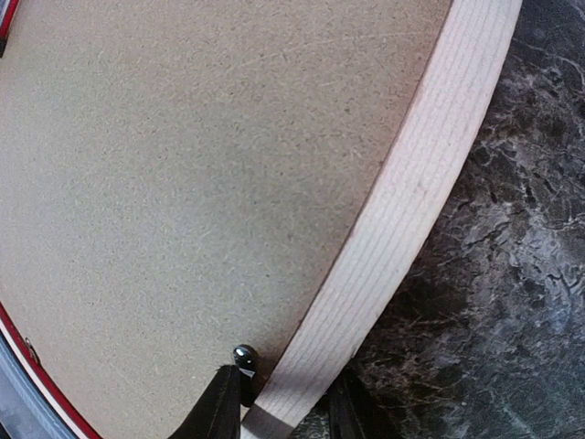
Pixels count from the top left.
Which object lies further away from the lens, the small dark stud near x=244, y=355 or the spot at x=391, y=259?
The small dark stud near x=244, y=355.
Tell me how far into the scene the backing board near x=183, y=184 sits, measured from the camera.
4.0 inches.
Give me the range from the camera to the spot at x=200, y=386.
4.3 inches.
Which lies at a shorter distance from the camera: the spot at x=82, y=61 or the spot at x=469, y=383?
The spot at x=469, y=383.
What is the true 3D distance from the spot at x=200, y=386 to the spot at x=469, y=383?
3.9 inches.
